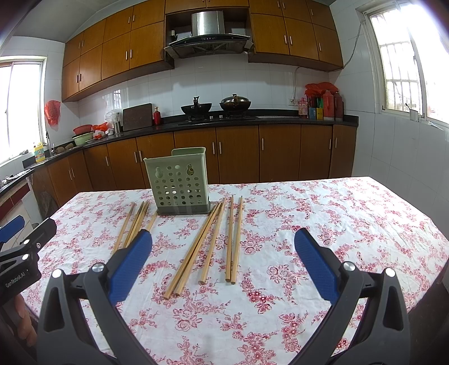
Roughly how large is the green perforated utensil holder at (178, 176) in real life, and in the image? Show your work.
True span ≈ 15.3 cm
Edge pixels: (174, 149), (179, 214)
Span in the image = √((179 − 174)² + (214 − 149)²) = 65 px
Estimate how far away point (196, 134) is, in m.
1.437
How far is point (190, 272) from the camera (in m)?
0.237
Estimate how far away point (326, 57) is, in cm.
128.3
